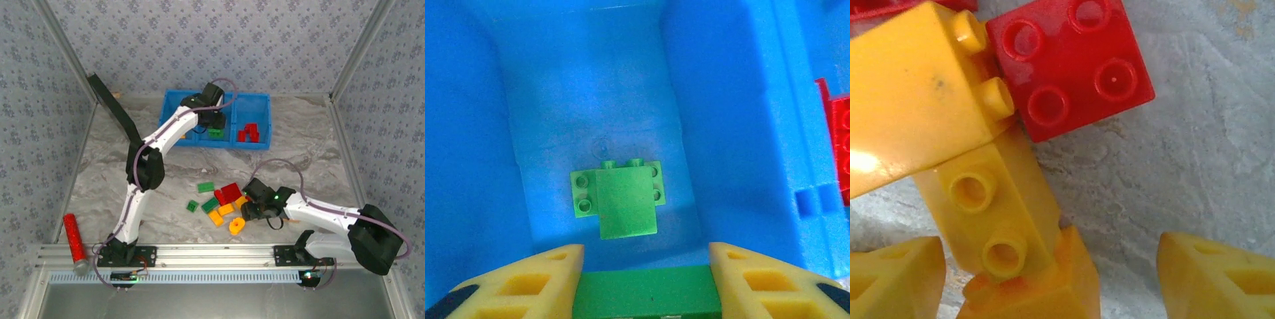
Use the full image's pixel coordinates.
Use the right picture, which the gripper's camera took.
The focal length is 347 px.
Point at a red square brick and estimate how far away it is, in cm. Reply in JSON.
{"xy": [1068, 54], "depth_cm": 8.0}
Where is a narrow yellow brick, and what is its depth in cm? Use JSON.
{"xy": [994, 218], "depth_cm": 7.8}
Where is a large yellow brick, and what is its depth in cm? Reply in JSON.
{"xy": [896, 102], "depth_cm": 7.3}
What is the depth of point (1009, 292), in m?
0.082
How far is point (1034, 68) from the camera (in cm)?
8.1
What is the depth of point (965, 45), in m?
0.074
